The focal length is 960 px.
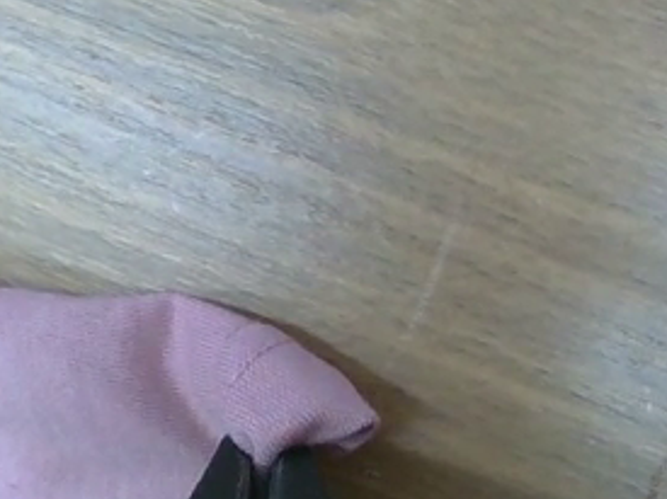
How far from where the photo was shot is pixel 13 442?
0.16 m

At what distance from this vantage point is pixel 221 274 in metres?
0.15

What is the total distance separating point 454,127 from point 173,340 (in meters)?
0.06

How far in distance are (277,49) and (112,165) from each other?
0.03 meters

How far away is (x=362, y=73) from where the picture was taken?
0.15 metres

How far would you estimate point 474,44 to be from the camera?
14.7 centimetres

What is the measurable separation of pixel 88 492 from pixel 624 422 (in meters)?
0.09

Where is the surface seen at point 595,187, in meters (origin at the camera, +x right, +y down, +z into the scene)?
(0.039, -0.009, 0.144)

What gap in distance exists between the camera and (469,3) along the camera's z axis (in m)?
0.15

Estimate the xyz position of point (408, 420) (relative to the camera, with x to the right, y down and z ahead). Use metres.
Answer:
(0.012, 0.027, 0.149)

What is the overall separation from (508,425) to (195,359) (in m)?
0.05

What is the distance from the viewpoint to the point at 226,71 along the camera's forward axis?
153 mm

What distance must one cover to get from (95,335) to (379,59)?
0.206 feet

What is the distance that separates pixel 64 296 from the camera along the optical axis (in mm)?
156

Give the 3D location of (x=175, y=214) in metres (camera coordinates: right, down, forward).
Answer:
(-0.026, -0.005, 0.154)

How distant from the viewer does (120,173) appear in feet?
0.51

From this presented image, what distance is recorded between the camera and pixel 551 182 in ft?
0.48

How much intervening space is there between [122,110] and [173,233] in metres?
0.02
